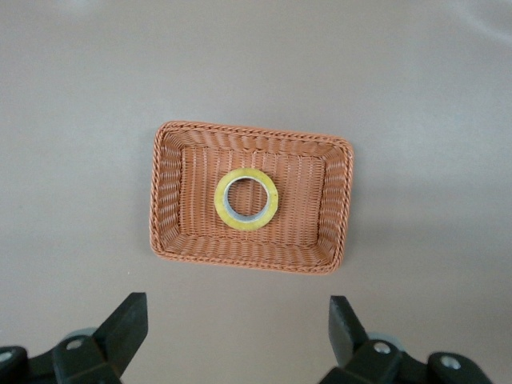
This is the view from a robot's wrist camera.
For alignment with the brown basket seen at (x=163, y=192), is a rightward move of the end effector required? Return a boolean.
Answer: False
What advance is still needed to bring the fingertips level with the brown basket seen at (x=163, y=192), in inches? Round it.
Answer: Approximately 16in
